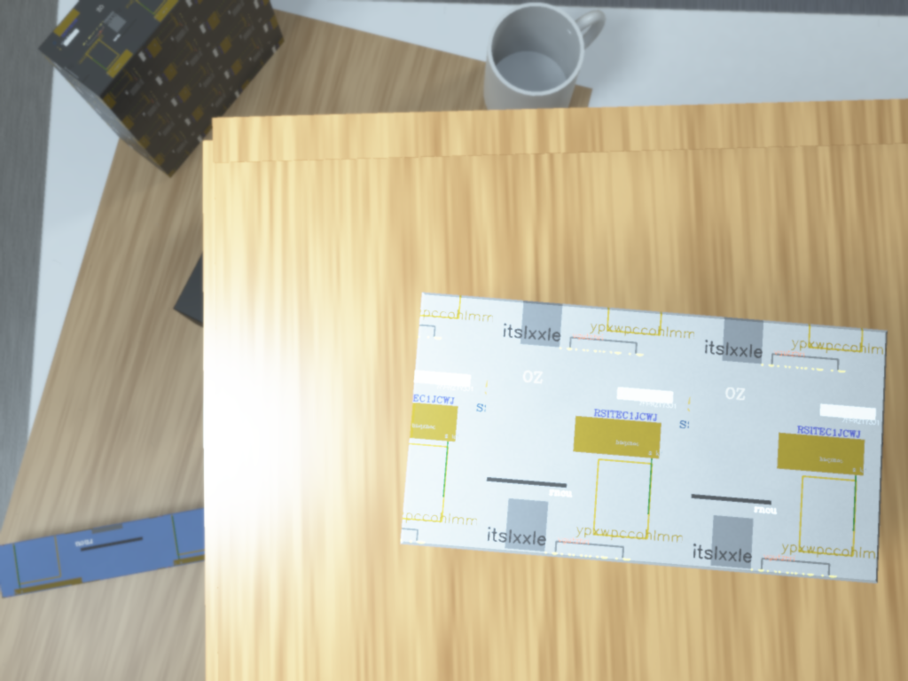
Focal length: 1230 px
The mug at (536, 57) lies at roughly 42.4 inches from the camera.
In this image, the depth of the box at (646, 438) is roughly 13.4 inches.
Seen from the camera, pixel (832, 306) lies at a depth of 16.6 inches.
